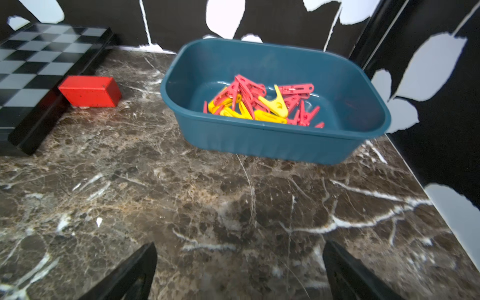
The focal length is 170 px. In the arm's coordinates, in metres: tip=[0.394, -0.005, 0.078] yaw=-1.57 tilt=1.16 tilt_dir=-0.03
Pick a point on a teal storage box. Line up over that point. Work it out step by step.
Teal storage box: at (207, 64)
Spot straight below the gripper: (231, 269)
Error right in the picture ≈ -0.050 m
Error up in the picture ≈ 0.250 m
Picture right, in the arm's axes = (cos(yaw), sin(yaw)) = (cos(-1.57), sin(-1.57)) = (0.001, -1.000)
Picture up, in the arm's axes = (-sin(yaw), cos(yaw)) = (1.000, 0.001)
Move = error right × picture right + error up × picture up = -0.050 × (0.001, -1.000) + 0.250 × (1.000, 0.001) = (0.250, 0.050) m
New position = tip + move = (0.394, -0.005) + (0.250, 0.050) = (0.644, 0.045) m
Distance to move = √(0.250² + 0.050²) = 0.255 m
Already lined up (within 0.02 m)? 0.255 ≥ 0.02, so no
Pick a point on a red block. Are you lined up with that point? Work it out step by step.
Red block: at (87, 91)
Spot straight below the gripper: (231, 269)
Error right in the picture ≈ -0.201 m
Error up in the picture ≈ 0.178 m
Picture right, in the arm's axes = (cos(yaw), sin(yaw)) = (cos(-1.57), sin(-1.57)) = (0.001, -1.000)
Picture up, in the arm's axes = (-sin(yaw), cos(yaw)) = (1.000, 0.001)
Move = error right × picture right + error up × picture up = -0.201 × (0.001, -1.000) + 0.178 × (1.000, 0.001) = (0.178, 0.201) m
New position = tip + move = (0.394, -0.005) + (0.178, 0.201) = (0.572, 0.196) m
Distance to move = √(0.178² + 0.201²) = 0.268 m
Lined up (within 0.02 m)? 0.268 ≥ 0.02, so no
